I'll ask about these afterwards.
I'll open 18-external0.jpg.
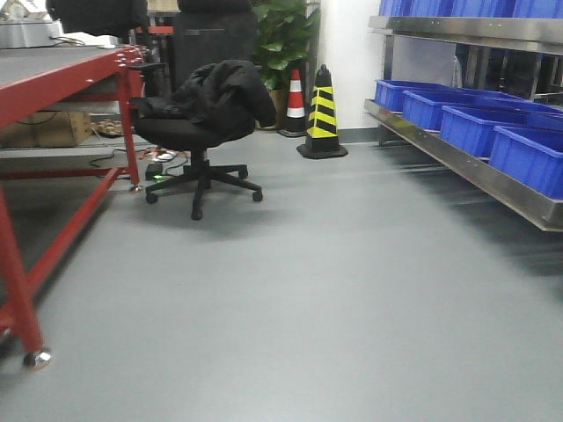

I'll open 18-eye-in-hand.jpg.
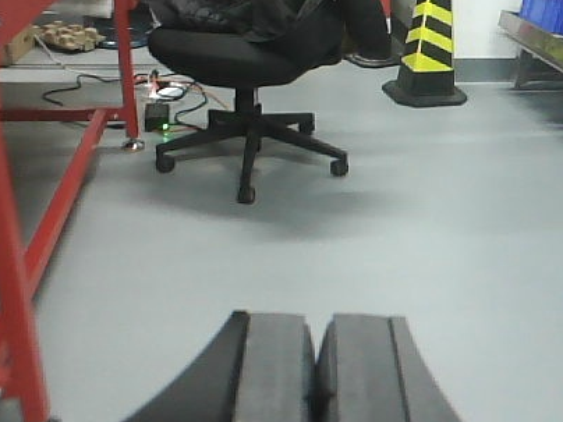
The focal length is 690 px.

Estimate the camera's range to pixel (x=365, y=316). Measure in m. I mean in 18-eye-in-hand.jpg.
0.12 metres

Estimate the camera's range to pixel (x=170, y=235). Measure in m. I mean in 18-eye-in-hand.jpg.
1.95 metres

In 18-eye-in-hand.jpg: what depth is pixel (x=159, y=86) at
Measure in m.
2.94 metres

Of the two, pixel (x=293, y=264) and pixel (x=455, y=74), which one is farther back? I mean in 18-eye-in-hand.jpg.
pixel (x=455, y=74)

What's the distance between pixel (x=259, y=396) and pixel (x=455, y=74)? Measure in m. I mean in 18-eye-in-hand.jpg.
3.33 metres

